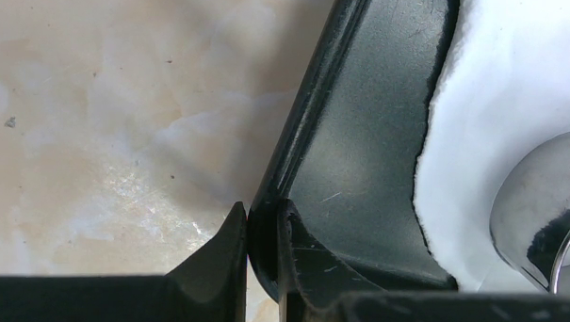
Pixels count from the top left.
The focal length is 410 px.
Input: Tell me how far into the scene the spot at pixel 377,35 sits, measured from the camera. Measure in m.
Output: around 0.139 m
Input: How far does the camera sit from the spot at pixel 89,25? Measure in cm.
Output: around 12.4 cm
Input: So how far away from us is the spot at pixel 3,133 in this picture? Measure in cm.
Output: around 13.1 cm
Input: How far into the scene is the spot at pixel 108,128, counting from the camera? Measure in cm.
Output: around 13.6 cm
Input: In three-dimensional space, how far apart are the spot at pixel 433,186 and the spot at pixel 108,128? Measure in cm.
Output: around 12.3 cm
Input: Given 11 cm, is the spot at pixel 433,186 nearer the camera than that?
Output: no
